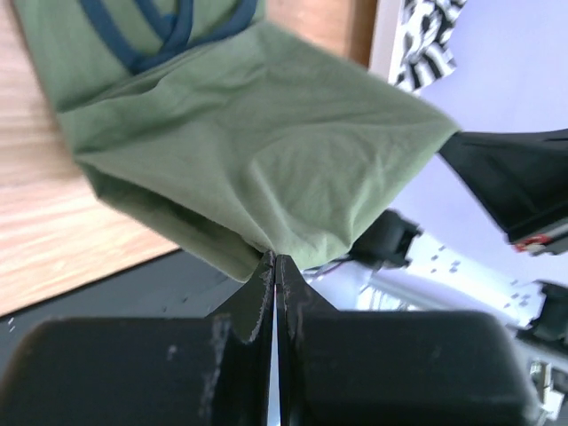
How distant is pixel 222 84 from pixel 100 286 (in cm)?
20.0

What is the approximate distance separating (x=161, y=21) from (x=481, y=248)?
2.407 ft

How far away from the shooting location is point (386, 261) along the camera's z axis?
483 mm

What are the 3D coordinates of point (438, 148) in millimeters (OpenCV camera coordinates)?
(108, -46, 243)

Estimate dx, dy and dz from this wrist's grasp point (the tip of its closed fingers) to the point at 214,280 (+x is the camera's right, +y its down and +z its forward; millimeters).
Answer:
(-79, 58, 258)

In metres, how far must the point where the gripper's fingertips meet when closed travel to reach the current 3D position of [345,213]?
0.071

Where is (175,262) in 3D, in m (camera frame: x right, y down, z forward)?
(-0.112, 0.048, 0.355)

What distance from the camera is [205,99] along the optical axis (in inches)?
11.24

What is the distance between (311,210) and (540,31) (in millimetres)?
645

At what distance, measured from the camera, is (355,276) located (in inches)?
31.49

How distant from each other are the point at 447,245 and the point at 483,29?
43.4 cm

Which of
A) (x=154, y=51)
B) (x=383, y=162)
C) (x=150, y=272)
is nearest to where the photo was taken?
(x=383, y=162)

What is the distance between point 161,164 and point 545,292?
52.7 cm

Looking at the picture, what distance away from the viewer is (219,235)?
17.7 centimetres

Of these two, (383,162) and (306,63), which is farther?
(306,63)

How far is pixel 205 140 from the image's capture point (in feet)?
0.794

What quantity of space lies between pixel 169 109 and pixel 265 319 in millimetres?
234

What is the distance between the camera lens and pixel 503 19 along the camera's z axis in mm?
608

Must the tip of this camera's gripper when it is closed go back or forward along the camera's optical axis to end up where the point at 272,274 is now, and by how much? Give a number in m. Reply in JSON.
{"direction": "back", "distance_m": 0.036}

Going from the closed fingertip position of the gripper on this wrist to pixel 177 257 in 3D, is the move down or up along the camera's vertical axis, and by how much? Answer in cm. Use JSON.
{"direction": "down", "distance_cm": 2.6}

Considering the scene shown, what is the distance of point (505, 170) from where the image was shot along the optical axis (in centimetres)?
23.2

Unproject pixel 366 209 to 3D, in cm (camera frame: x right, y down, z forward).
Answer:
(5.0, -0.4, 21.4)

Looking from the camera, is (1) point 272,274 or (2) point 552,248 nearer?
(1) point 272,274

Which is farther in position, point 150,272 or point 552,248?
point 150,272

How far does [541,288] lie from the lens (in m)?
0.478

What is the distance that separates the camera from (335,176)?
8.42 inches

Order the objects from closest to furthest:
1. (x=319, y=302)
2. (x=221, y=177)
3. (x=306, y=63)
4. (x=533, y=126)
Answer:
1. (x=319, y=302)
2. (x=221, y=177)
3. (x=306, y=63)
4. (x=533, y=126)
